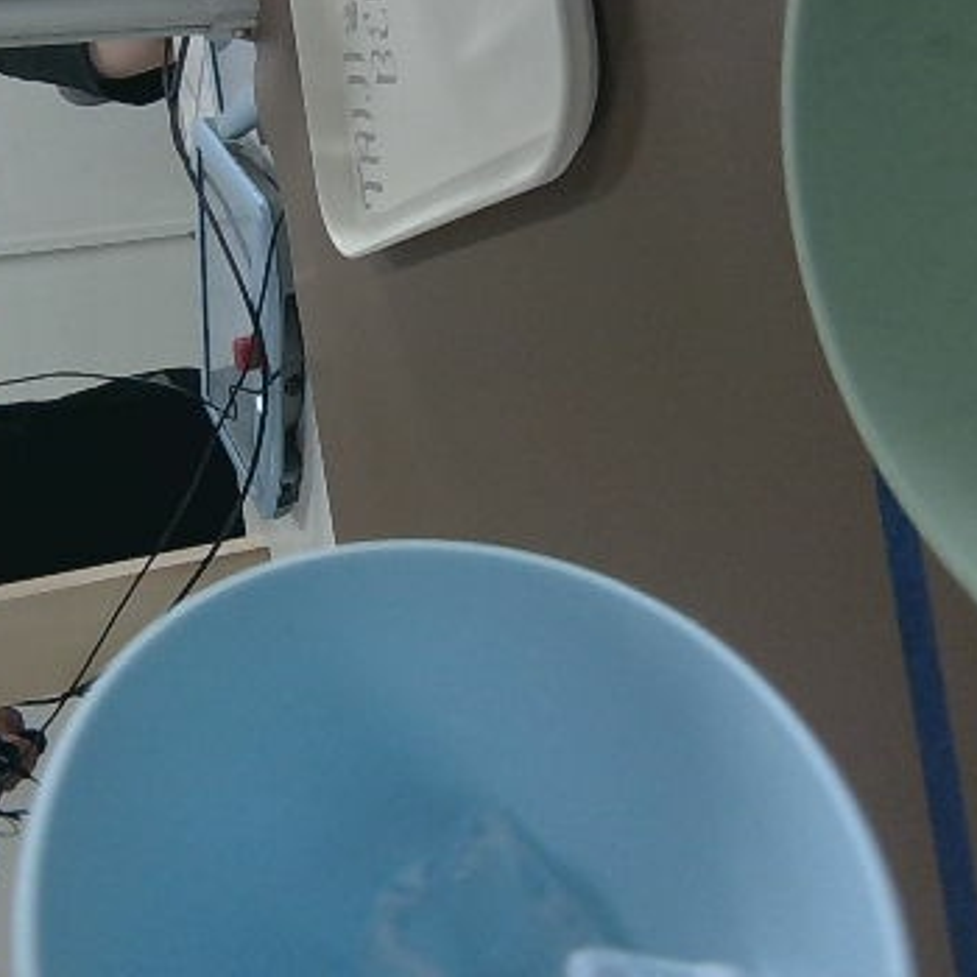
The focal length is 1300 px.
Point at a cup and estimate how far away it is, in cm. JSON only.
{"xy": [459, 752], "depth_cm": 18.3}
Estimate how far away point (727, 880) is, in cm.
15.8
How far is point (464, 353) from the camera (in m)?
0.45
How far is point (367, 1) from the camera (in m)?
0.49
